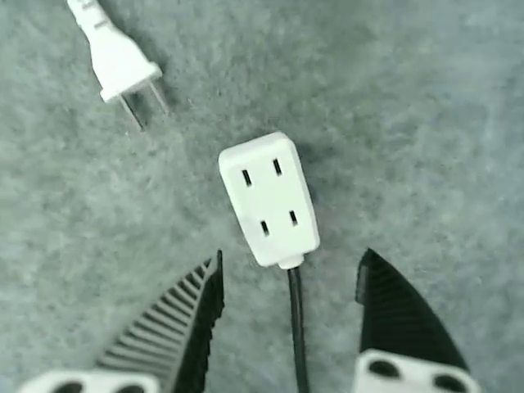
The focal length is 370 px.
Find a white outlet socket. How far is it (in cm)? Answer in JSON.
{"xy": [268, 201], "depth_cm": 14.3}
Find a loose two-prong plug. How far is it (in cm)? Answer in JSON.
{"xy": [121, 70], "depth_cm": 13.9}
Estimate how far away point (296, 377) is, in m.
0.180
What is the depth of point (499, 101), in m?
0.167
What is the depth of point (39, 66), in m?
0.147
